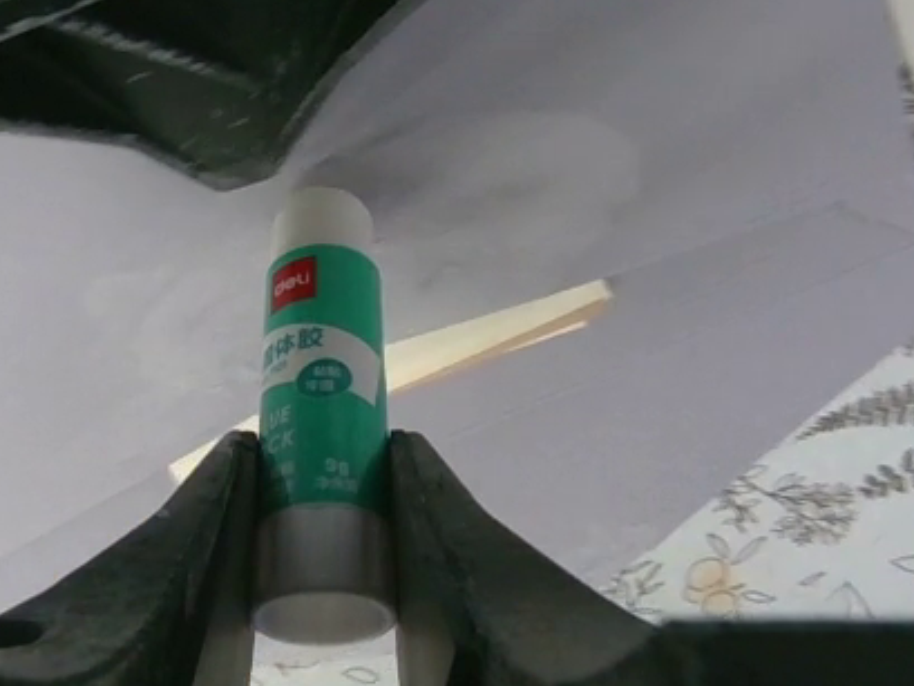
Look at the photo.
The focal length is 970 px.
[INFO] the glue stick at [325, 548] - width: 0.7 inches
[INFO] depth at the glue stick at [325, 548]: 4.9 inches
